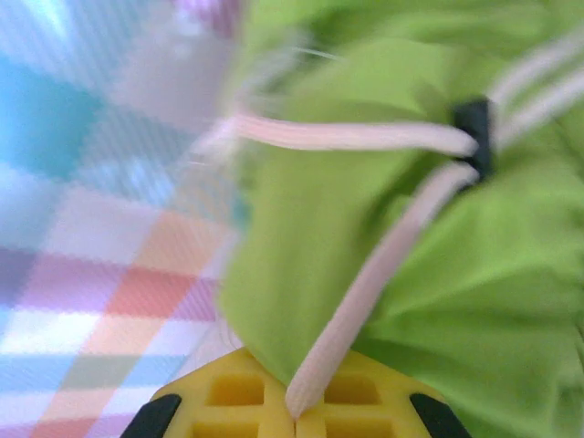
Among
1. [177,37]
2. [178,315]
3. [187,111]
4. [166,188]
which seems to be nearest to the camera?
[177,37]

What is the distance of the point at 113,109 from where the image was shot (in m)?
0.289

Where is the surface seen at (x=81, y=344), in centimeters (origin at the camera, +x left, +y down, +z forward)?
(26.7, 16.1, 46.1)

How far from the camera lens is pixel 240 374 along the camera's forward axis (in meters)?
0.071

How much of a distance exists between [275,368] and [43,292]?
409 mm

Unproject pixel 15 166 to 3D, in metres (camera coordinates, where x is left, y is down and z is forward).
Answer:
(0.222, -0.044, 0.289)

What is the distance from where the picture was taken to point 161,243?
0.401 meters

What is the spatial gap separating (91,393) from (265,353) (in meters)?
0.602

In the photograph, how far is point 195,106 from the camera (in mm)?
314

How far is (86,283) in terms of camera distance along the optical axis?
1.301 feet

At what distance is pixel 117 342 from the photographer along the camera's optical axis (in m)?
0.486

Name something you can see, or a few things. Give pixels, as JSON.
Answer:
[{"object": "pale drawstring", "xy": [365, 292]}]

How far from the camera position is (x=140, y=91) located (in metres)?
0.288

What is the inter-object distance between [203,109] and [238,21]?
0.255ft

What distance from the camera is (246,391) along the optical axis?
7.2cm

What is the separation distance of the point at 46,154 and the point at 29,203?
54 millimetres

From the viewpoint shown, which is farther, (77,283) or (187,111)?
(77,283)

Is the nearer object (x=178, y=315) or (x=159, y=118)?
(x=159, y=118)
